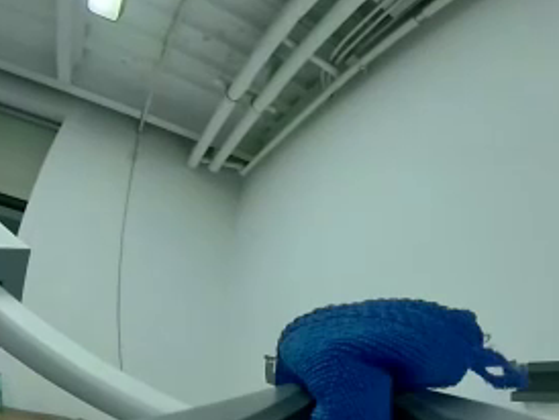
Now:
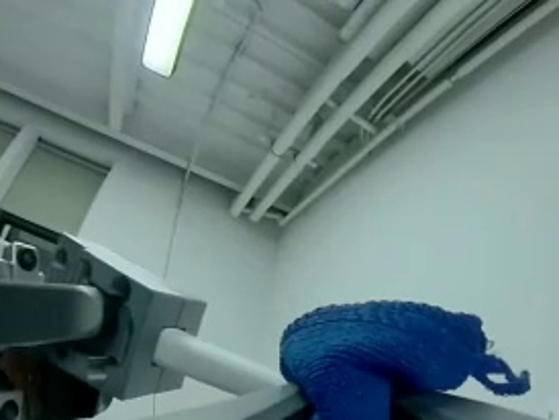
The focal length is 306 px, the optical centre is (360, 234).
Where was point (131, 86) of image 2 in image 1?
[79, 34]
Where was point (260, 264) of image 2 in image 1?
[220, 218]
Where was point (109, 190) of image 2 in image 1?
[60, 147]
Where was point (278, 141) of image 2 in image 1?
[234, 85]
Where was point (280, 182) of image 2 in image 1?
[238, 129]
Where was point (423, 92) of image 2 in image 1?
[388, 32]
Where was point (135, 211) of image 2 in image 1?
[89, 167]
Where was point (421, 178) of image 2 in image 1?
[382, 122]
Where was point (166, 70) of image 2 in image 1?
[112, 14]
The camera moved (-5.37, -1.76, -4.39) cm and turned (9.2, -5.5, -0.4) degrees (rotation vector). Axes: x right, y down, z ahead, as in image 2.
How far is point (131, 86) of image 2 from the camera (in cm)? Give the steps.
Same point in image 1: (79, 34)
Lens distortion: too large to triangulate
Depth by eye ≈ 171.5 cm
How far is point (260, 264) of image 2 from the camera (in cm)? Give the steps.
Same point in image 1: (220, 218)
Lens distortion: too large to triangulate
Depth by eye ≈ 251.2 cm
